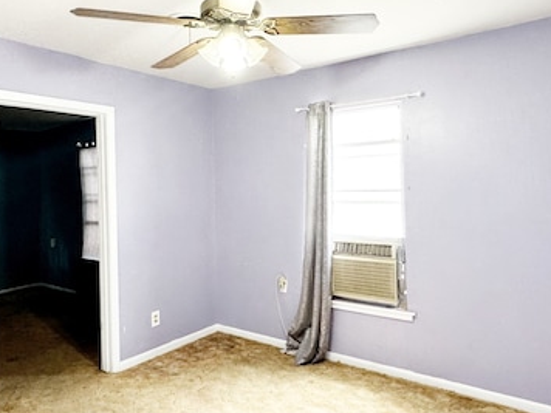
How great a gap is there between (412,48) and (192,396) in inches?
114

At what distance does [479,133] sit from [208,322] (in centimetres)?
295

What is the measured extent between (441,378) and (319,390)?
2.81 feet

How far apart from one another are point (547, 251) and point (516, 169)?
1.72ft

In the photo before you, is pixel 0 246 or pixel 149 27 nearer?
pixel 149 27

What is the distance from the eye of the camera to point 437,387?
297cm

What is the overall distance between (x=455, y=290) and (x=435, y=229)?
42 centimetres

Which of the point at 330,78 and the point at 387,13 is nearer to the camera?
the point at 387,13

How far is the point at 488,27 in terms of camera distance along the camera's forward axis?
8.32ft

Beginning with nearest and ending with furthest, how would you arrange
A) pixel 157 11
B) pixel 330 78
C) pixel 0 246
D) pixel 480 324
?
pixel 157 11
pixel 480 324
pixel 330 78
pixel 0 246

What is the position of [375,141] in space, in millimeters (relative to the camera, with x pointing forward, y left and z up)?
(3201, -786, 517)

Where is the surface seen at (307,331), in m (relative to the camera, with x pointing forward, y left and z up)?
(3.53, -0.27, -1.03)

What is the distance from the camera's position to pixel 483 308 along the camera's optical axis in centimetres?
275

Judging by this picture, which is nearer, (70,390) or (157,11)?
(157,11)

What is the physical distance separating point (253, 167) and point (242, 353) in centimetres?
163

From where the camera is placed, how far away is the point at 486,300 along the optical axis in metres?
2.74

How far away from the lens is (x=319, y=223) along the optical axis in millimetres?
3379

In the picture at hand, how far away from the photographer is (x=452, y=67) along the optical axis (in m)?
2.76

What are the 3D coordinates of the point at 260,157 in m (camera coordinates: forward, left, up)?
(3.80, 0.13, 0.47)

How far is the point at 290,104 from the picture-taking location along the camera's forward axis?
358 centimetres

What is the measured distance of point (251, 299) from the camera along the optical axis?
3952mm

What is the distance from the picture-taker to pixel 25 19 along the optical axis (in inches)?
92.2

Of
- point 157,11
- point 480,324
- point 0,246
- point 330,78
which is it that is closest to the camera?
point 157,11
